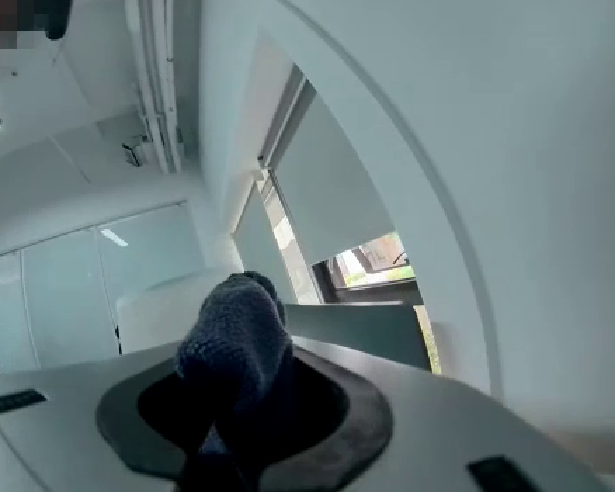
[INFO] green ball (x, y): no green ball in view
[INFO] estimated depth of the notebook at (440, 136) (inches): not in view
[INFO] measured depth of the shade at (334, 186) (inches): 31.3
[INFO] closest to lens, point (299, 245) or point (164, 214): point (299, 245)
